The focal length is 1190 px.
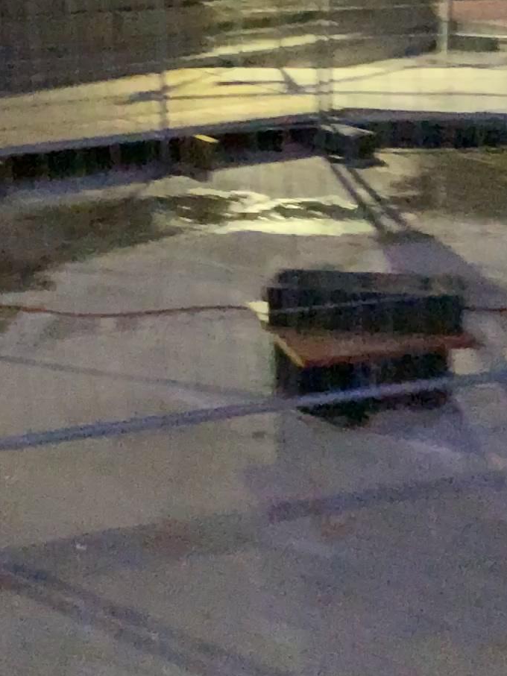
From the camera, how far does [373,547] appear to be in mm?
3290

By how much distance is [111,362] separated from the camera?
4.48 metres

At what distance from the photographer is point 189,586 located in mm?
3102

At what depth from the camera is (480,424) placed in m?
4.03

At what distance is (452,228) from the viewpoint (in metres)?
3.82

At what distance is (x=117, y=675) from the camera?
2759 millimetres

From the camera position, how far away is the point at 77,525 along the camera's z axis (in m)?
3.42

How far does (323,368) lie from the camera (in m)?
4.06

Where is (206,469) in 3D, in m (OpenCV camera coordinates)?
(-0.15, 0.40, 3.73)

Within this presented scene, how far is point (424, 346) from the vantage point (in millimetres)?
4050
